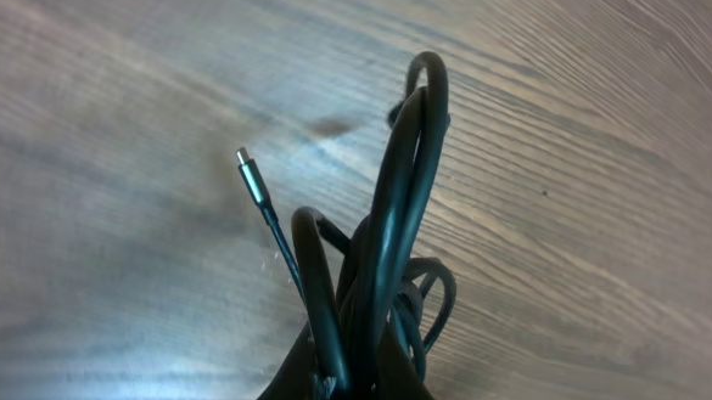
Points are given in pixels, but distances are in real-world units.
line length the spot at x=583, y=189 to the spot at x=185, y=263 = 32 cm
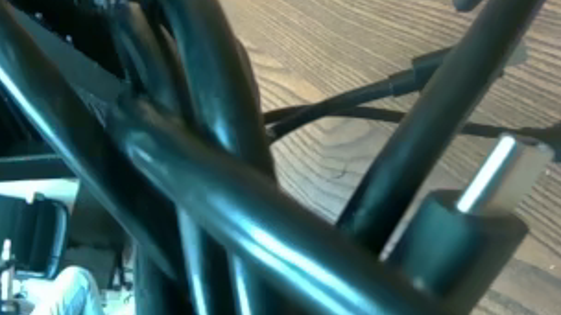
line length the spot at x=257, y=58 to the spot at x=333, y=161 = 21 cm
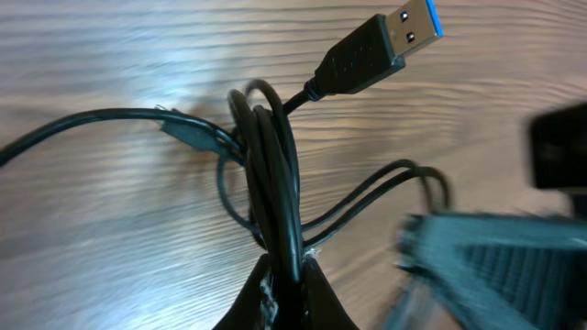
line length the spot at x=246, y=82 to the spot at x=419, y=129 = 19 cm
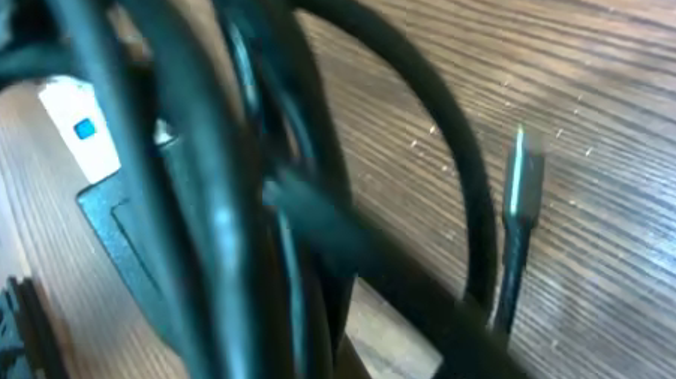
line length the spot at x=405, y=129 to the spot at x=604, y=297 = 10 cm
